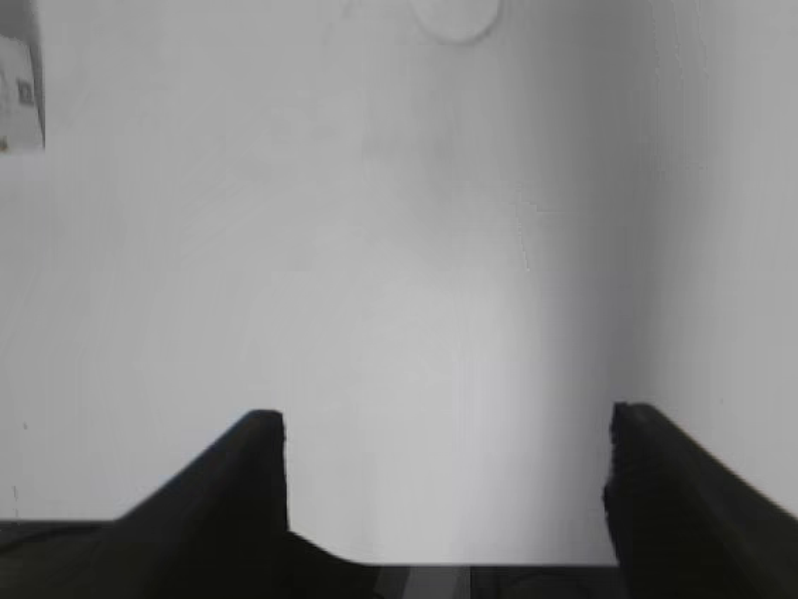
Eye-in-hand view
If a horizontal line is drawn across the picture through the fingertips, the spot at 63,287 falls above it.
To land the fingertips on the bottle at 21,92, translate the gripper 0.197 meters left, 0.032 meters up and 0.249 meters forward.
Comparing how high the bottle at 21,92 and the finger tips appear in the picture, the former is higher.
